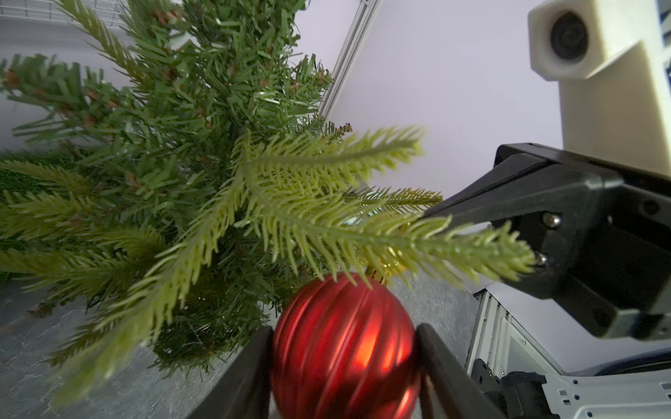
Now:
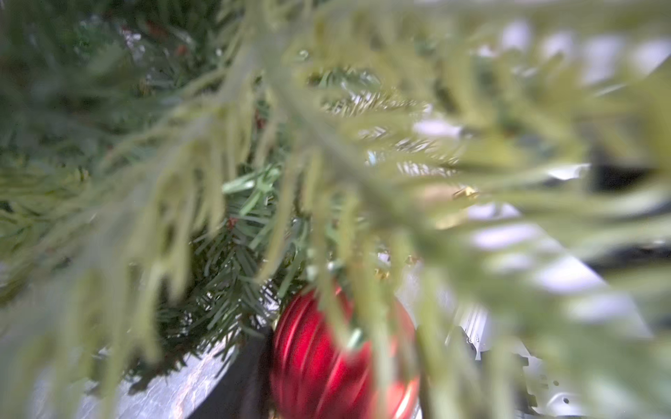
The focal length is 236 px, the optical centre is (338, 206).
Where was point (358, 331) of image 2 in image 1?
moved
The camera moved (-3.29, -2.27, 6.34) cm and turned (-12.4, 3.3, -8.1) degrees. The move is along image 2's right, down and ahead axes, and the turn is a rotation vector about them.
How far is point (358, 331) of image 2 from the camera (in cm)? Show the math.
In image 1: it moved, so can't triangulate
Estimated depth ≈ 5.1 cm
